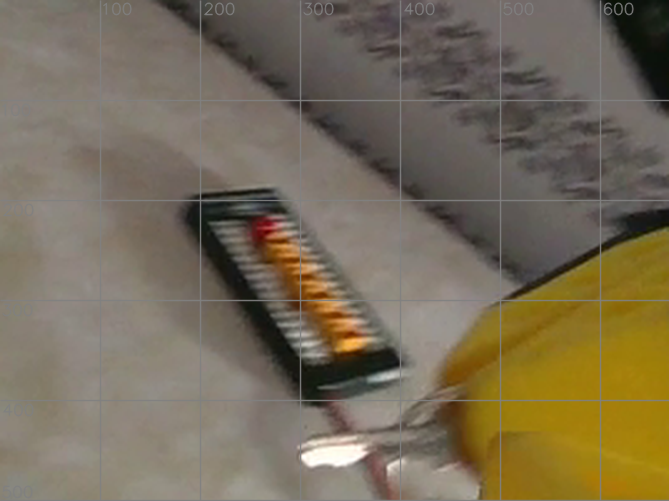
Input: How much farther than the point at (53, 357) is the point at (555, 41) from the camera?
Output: About 23.6 centimetres
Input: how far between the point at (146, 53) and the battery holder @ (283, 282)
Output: About 24.3 centimetres
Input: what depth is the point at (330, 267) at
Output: About 58.4 centimetres
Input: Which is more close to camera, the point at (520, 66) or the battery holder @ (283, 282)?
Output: The battery holder @ (283, 282)
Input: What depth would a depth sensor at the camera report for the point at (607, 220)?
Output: About 72.9 centimetres
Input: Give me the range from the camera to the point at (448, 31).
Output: About 73.9 centimetres
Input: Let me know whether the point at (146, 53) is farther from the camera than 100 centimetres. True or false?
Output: False
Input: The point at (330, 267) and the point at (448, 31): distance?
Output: About 24.9 centimetres
